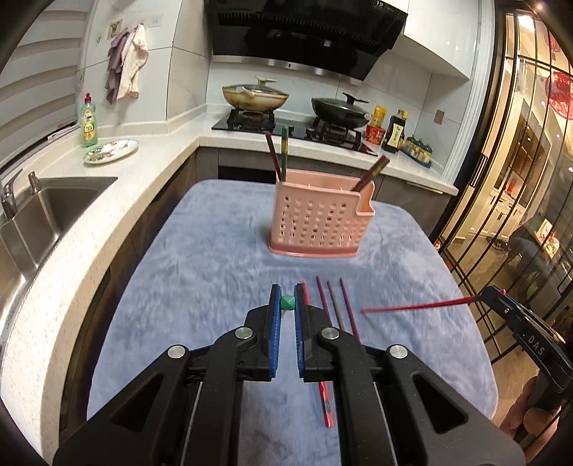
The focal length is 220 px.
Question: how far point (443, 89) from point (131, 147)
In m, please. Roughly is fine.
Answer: ~1.72 metres

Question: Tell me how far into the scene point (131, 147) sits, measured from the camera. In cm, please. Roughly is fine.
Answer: ~54 centimetres

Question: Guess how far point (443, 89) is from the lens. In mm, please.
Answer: ~941 millimetres

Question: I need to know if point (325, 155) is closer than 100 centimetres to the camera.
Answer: yes

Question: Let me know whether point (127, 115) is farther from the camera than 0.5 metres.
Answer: yes

